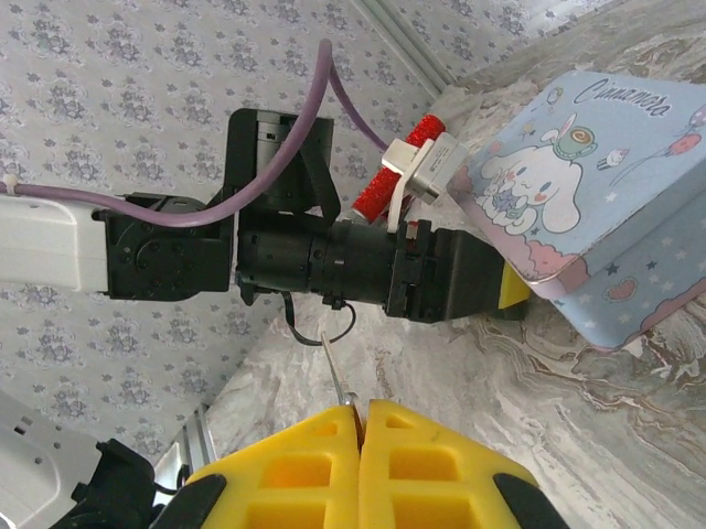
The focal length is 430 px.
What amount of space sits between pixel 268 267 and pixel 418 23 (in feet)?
2.186

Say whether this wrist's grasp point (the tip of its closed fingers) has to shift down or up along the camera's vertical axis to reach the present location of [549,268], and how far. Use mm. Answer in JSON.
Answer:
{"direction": "up", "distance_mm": 34}

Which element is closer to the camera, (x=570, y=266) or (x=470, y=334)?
(x=570, y=266)

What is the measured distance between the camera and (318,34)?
741mm

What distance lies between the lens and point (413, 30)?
2.545 feet

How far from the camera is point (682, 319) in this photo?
0.227 meters

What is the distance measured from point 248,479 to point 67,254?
255 millimetres

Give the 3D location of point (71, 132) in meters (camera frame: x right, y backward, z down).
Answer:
(-0.401, -0.604, -0.187)

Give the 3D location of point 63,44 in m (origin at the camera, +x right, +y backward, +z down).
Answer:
(-0.404, -0.593, -0.307)

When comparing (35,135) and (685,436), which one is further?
(35,135)

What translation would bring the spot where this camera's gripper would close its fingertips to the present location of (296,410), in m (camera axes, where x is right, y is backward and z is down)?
(-0.064, -0.372, 0.122)

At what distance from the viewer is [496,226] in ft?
0.897

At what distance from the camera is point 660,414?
20.8 cm

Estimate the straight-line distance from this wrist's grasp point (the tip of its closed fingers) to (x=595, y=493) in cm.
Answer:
17.9

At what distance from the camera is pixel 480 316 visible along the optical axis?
345 millimetres

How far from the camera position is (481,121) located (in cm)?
58.0

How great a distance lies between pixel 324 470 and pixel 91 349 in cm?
68.8

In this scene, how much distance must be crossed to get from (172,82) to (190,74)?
0.030 metres

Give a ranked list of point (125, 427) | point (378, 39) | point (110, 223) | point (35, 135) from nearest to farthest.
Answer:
point (110, 223) → point (35, 135) → point (125, 427) → point (378, 39)

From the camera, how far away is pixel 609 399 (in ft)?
0.753

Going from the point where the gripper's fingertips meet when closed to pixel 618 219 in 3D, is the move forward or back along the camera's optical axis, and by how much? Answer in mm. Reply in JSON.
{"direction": "forward", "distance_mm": 111}

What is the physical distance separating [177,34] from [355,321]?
0.524 m

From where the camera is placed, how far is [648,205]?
7.82 inches

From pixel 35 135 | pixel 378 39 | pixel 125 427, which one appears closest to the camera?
pixel 35 135

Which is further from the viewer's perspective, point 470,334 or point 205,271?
point 470,334

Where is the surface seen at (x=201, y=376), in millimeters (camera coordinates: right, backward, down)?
(-250, -702, 182)

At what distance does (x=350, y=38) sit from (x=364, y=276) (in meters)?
0.635
